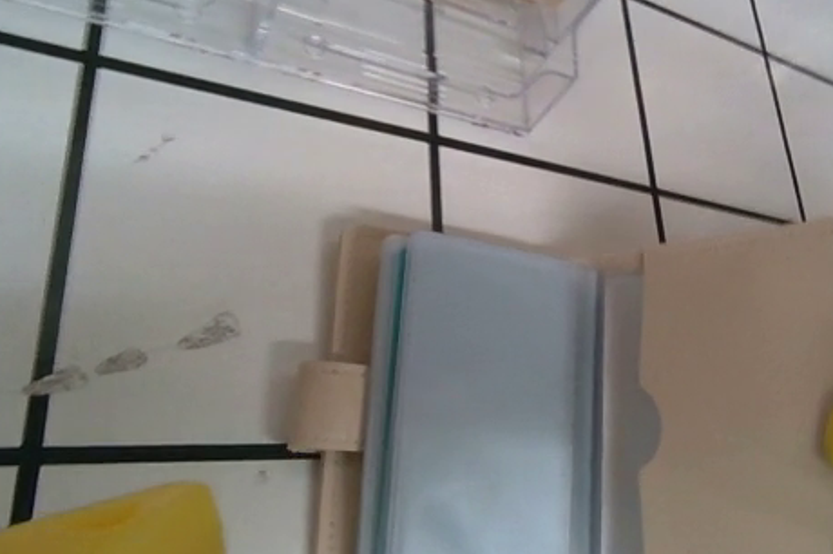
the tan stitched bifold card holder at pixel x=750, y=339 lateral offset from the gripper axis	0.06 metres to the right
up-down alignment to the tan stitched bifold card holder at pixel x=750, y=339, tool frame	0.03 metres down
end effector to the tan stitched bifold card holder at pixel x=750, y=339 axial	0.09 metres
